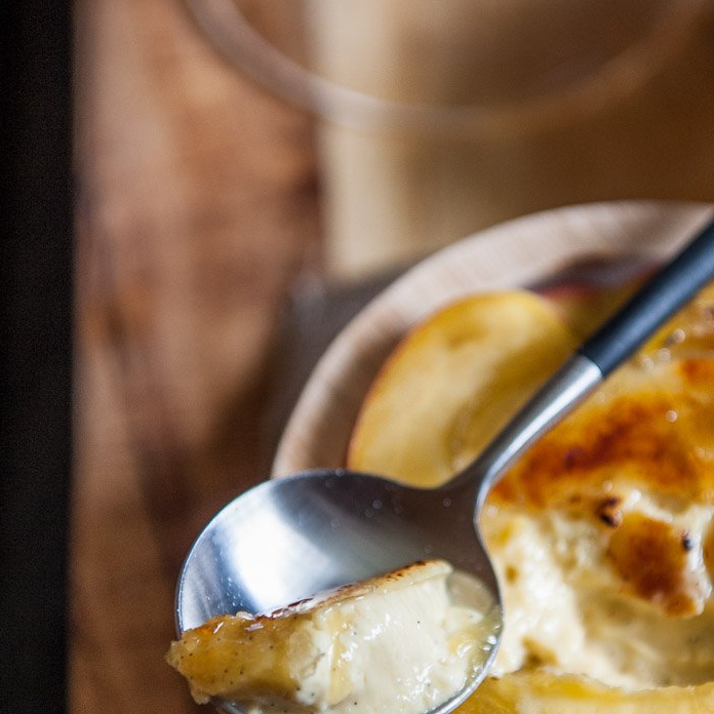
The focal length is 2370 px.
| the peach half @ <691, 538> depth from viewpoint | 11 inches. |
